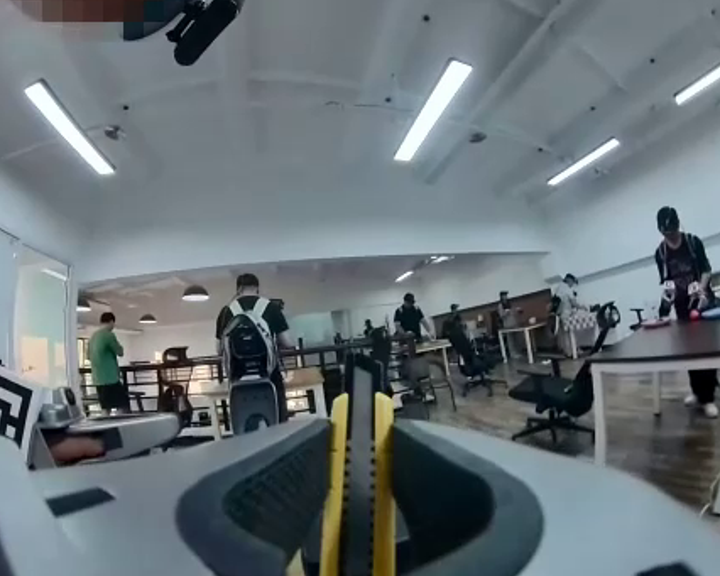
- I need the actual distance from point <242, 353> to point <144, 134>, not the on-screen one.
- Around 3.06 m.
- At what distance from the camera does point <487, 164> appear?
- Roughly 3.63 m from the viewpoint.
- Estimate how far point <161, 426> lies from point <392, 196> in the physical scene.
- 3.94 m
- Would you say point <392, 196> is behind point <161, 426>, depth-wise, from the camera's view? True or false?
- true
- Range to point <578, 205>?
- The depth is 3.59 m.
